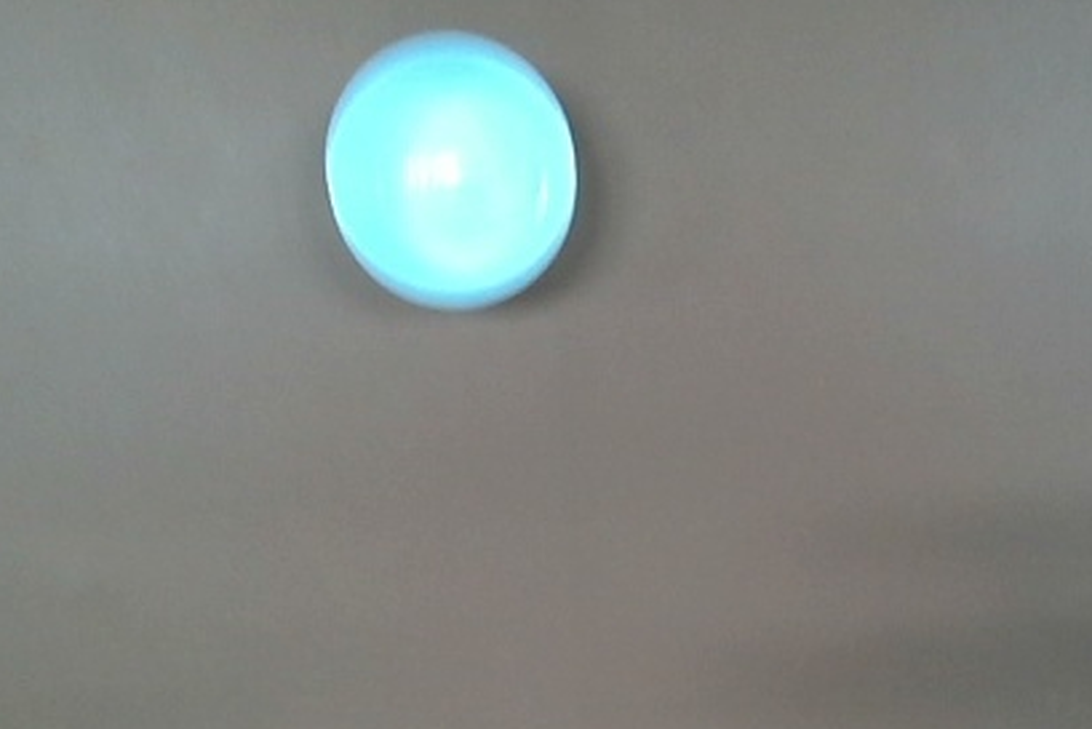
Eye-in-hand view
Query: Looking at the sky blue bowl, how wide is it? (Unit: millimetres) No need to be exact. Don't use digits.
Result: One hundred twenty-four millimetres
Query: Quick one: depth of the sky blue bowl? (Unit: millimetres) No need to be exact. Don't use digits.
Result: Five hundred nineteen millimetres
